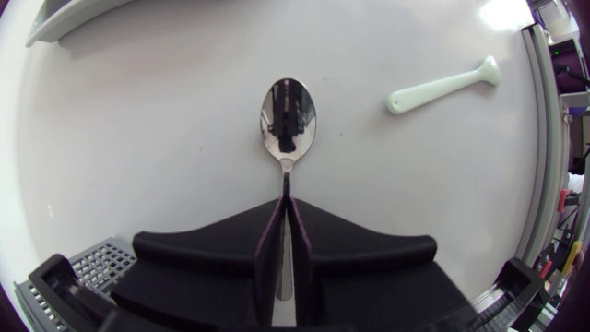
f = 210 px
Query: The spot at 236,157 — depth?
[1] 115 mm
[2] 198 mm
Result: 1
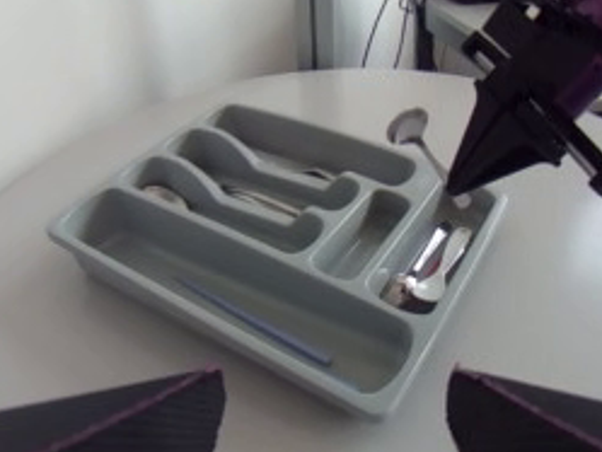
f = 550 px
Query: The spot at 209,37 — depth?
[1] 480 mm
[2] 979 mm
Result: 2
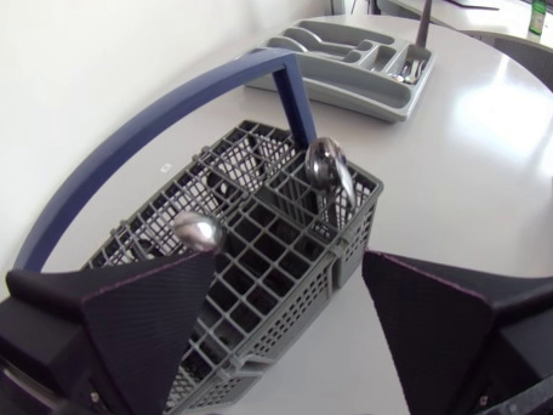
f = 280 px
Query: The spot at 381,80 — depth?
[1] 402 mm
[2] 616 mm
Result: 1
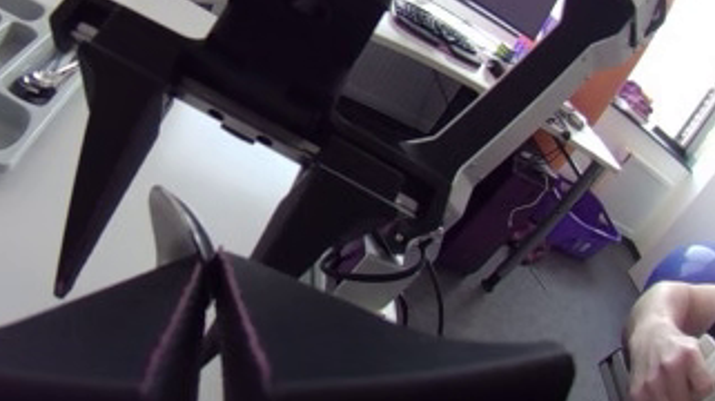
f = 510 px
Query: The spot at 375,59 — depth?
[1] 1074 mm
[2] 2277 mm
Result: 2
